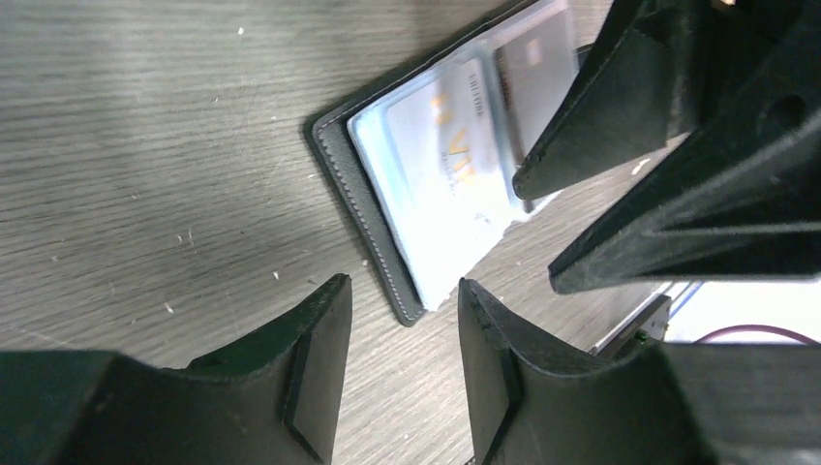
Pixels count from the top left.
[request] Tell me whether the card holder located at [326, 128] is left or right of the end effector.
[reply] Left
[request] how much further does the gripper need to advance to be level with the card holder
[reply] 1.5 inches
